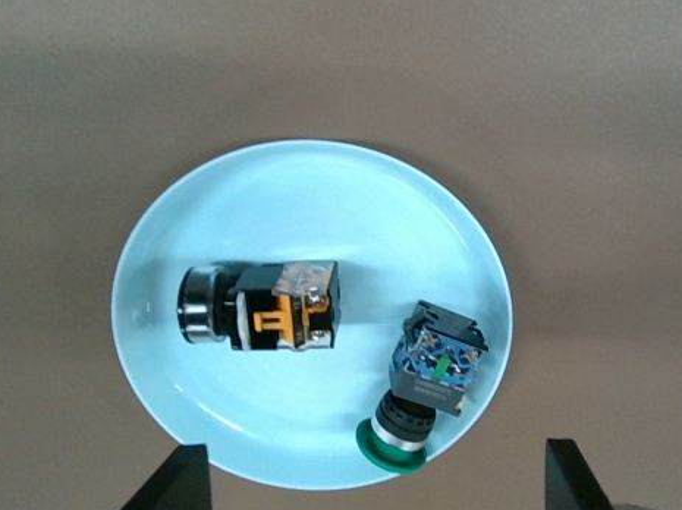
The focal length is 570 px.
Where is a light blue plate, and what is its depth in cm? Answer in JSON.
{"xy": [276, 415], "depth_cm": 30.2}
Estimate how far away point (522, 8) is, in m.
0.240
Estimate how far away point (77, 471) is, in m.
0.311
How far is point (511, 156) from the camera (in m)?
0.262
